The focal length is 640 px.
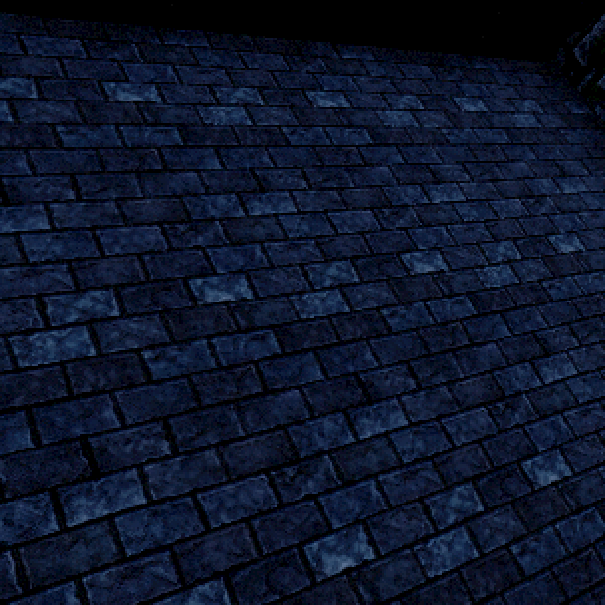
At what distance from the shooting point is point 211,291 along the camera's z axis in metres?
3.41

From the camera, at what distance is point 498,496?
3.38m

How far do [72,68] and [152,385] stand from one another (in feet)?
7.16

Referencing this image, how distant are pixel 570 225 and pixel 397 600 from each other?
358 centimetres

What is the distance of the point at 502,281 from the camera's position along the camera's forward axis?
177 inches

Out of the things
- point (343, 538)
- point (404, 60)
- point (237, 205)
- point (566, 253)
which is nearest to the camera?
point (343, 538)

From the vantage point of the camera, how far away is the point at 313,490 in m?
2.95

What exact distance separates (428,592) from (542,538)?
32.8 inches

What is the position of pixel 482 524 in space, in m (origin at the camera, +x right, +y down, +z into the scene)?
(0.93, 1.16, 3.23)

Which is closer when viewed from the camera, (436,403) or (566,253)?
(436,403)

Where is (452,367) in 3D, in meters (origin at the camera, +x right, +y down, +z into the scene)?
(0.89, 0.40, 3.82)

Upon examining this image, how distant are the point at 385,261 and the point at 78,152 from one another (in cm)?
192

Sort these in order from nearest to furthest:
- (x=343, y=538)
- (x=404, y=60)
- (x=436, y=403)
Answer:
(x=343, y=538) → (x=436, y=403) → (x=404, y=60)

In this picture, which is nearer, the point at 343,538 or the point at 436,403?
the point at 343,538

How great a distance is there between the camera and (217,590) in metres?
2.49

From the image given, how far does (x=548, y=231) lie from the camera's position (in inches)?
201

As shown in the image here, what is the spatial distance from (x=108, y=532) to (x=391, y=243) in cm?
260

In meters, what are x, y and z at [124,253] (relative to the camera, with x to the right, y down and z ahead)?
(-0.93, -0.24, 3.33)

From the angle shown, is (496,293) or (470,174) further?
(470,174)

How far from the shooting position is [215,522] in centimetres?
266

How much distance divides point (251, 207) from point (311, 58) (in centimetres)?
181

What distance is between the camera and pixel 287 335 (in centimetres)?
345

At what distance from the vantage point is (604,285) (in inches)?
197
